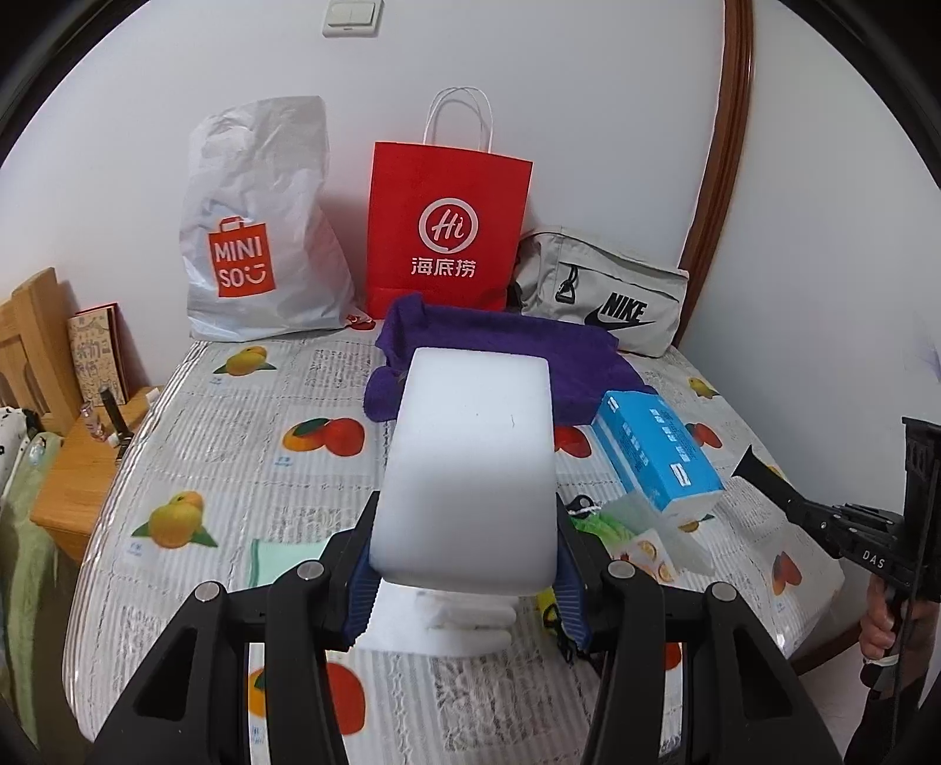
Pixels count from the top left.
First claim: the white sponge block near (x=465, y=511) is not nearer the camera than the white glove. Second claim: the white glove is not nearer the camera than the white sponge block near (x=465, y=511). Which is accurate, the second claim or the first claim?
the second claim
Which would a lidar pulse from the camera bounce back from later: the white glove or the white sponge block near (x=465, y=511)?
the white glove
